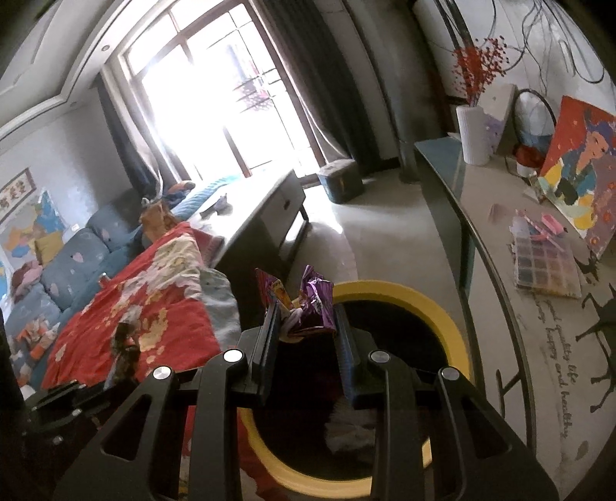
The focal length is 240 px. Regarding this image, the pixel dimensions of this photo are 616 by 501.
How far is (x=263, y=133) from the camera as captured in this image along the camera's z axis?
213.3 cm

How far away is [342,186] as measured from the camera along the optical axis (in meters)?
1.616

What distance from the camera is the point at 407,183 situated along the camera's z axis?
5.151ft

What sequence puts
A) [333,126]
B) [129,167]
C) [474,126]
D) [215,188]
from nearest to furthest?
[474,126], [333,126], [215,188], [129,167]

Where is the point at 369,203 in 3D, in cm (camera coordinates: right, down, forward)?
(43.1, -33.8, 154.6)

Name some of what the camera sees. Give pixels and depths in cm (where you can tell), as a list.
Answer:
- glass-topped sideboard (500, 231)
- blue sofa (69, 262)
- white vase (471, 135): 53.9 cm
- bead box (546, 266)
- crumpled purple wrapper (313, 304): 11.6 cm
- painting (581, 169)

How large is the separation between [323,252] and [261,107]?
1.641 meters

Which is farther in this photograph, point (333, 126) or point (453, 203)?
point (333, 126)

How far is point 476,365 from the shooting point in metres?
0.463

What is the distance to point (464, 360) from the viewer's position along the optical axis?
0.174 meters

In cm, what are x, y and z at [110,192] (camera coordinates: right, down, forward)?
(-266.9, -82.9, 231.1)

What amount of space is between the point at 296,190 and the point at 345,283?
1.254 meters

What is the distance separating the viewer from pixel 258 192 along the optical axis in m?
1.225

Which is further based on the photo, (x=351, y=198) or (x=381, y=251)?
(x=351, y=198)

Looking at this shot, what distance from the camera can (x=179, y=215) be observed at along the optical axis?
154.8cm

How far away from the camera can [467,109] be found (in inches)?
19.55

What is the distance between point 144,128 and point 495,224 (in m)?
3.130

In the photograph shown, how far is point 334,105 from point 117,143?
2513 mm
